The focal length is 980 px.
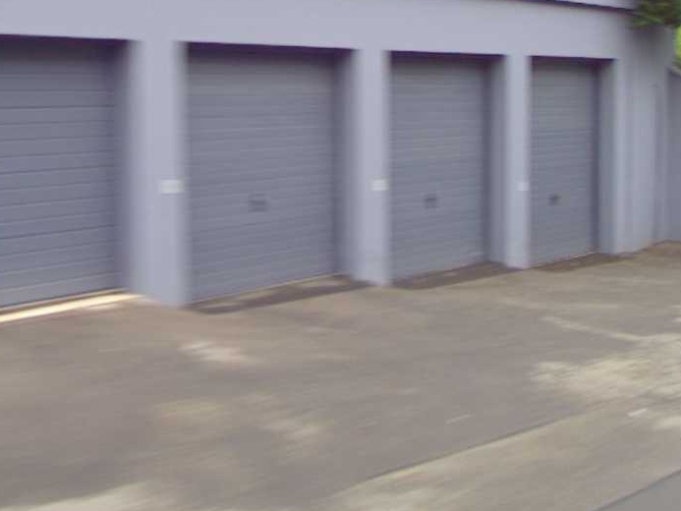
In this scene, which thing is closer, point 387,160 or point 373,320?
point 373,320

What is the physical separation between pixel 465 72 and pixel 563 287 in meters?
2.81

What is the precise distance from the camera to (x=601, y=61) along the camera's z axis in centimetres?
1488

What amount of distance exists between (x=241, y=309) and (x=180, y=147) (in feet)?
4.85

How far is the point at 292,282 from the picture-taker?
9.88 m

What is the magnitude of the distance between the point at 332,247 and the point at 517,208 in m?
3.27

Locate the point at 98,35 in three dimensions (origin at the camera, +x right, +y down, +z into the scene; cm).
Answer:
(-201, -176, 786)

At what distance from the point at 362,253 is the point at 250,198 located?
154 centimetres

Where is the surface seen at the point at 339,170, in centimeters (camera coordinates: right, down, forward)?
(-3, -87, 1048)

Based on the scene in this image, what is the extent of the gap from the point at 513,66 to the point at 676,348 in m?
5.13

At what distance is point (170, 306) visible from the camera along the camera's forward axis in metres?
8.11

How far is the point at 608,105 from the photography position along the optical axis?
1488cm

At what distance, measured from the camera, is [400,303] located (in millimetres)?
9342

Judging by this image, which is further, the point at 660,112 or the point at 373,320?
the point at 660,112

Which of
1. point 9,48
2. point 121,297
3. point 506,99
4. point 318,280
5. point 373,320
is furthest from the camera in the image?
point 506,99

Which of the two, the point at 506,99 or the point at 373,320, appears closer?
the point at 373,320

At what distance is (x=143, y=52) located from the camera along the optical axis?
315 inches

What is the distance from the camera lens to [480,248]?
12.7 metres

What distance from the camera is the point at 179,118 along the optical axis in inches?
328

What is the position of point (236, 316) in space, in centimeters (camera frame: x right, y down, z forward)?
(-89, 50, 823)

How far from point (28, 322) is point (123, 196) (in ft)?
5.45

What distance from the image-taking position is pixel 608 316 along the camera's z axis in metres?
9.28

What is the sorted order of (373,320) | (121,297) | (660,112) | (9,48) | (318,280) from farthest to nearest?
(660,112) → (318,280) → (373,320) → (121,297) → (9,48)
